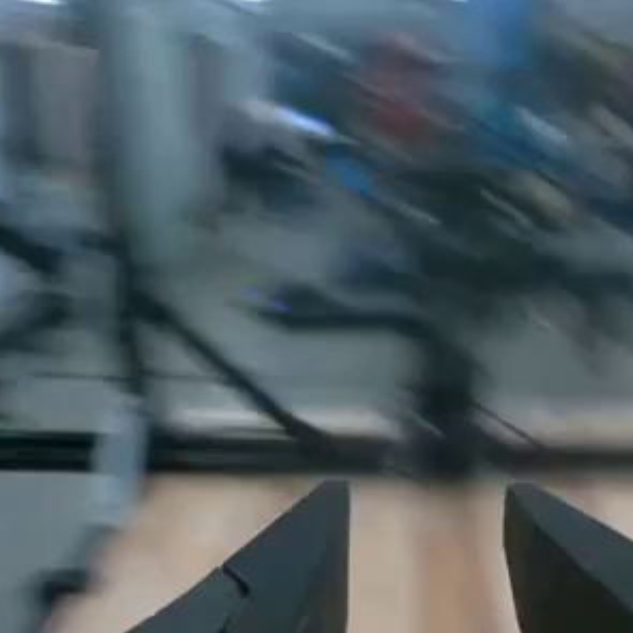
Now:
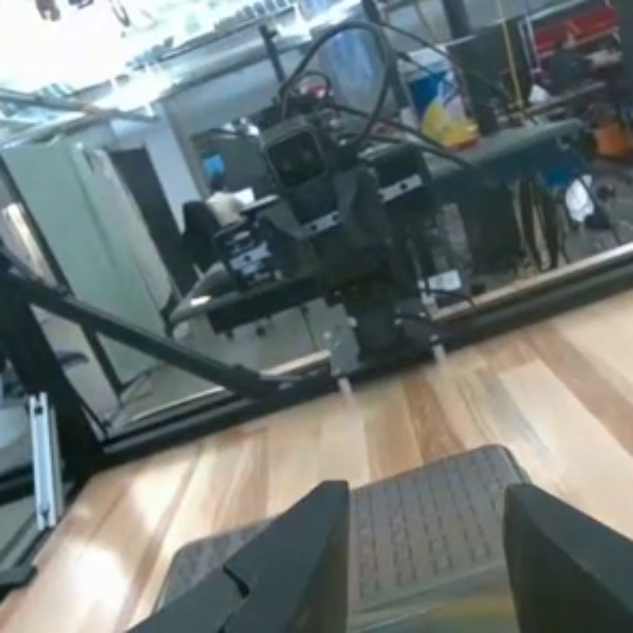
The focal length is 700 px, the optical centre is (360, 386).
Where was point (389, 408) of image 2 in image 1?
[433, 523]
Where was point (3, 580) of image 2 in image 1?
[73, 577]
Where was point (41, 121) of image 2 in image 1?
out of view
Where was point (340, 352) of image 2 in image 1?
[401, 440]
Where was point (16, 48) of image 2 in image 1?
out of view
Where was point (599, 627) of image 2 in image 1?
on the gripper
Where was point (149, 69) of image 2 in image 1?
out of view
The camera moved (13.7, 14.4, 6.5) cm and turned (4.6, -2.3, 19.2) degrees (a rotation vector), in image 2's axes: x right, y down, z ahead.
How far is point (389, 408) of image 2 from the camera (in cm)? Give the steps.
In image 1: (433, 523)
Lens distortion: small
Corrected for the turn = (433, 523) rotated by (-4.6, 2.3, -19.2) degrees = (514, 545)
Disparity in y = 545 - 408 = 137 px
Pixels from centre = 545 - 386 = 159 px
Depth = (focal length * move down - pixels from centre * move ahead) / disparity = (700 * 14.4 - 159 * 6.5) / 137 = (10080 - 1033.5) / 137 = 9046.5 / 137 = 66.0 cm
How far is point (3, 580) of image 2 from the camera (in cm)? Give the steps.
In image 1: (73, 577)
Lens distortion: small
Corrected for the turn = (73, 577) rotated by (-4.6, 2.3, -19.2) degrees = (186, 716)
Disparity in x = 186 - 3 = 183 px
Pixels from centre = 186 - 360 = -174 px
Depth = (focal length * move right - pixels from centre * move ahead) / disparity = (700 * 13.7 - (-174) * 6.5) / 183 = (9590 - (-1131)) / 183 = 10721 / 183 = 58.6 cm
